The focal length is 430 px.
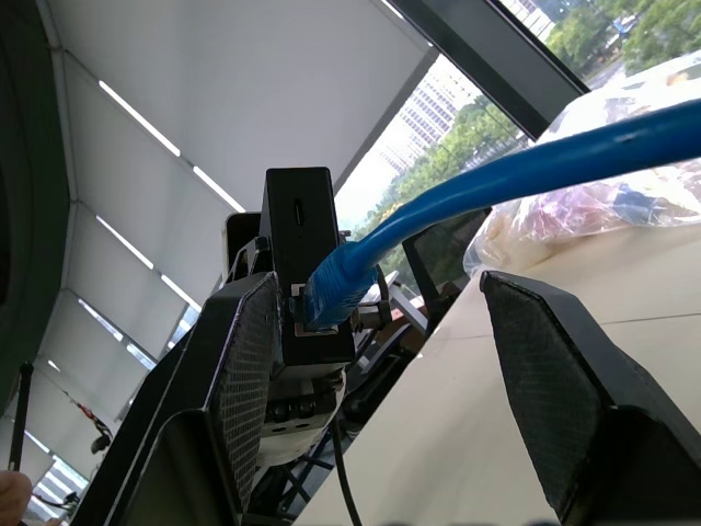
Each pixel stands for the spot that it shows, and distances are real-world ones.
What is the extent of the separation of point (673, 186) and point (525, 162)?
360mm

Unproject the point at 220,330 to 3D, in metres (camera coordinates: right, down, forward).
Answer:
(-0.020, 0.011, 0.070)

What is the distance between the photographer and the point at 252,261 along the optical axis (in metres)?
0.137

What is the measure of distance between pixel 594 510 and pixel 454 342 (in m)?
0.498

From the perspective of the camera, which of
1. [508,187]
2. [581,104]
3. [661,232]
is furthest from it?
[581,104]

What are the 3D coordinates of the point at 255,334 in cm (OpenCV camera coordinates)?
(-1.7, 1.4, 8.5)

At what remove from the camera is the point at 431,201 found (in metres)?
0.066

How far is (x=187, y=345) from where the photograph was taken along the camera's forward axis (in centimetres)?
6.7

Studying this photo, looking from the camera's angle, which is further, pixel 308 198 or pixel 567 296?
pixel 308 198

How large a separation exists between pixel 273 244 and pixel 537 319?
0.245ft

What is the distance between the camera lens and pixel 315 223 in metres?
0.130

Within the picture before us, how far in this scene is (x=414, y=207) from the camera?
0.068 metres

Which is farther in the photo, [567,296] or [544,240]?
[544,240]

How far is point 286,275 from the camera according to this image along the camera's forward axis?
0.121 m

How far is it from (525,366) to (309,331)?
2.07 inches

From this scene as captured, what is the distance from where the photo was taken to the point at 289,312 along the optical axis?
115 millimetres

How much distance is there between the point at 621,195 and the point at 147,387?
1.370 ft

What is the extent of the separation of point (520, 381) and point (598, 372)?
2.5cm

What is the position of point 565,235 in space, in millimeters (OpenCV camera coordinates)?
(225, -29, 431)

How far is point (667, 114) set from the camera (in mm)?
50

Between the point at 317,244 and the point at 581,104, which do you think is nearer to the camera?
the point at 317,244

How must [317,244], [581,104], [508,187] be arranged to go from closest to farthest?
[508,187] < [317,244] < [581,104]

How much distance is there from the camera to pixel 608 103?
442 millimetres
